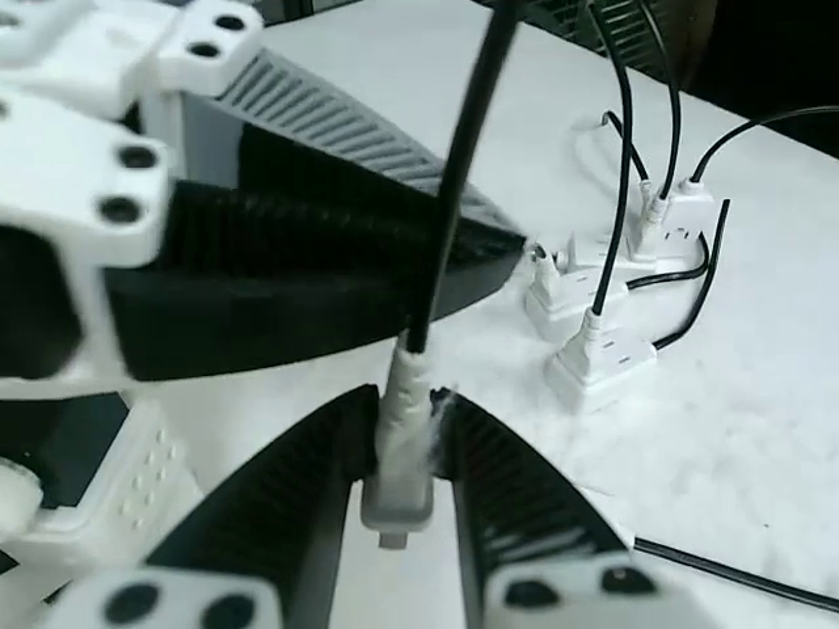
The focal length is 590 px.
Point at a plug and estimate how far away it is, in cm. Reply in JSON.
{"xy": [601, 366], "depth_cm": 30.0}
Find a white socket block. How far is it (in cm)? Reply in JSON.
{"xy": [557, 302], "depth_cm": 32.8}
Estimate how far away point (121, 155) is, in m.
0.082
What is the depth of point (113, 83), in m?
0.089
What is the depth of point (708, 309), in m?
0.335
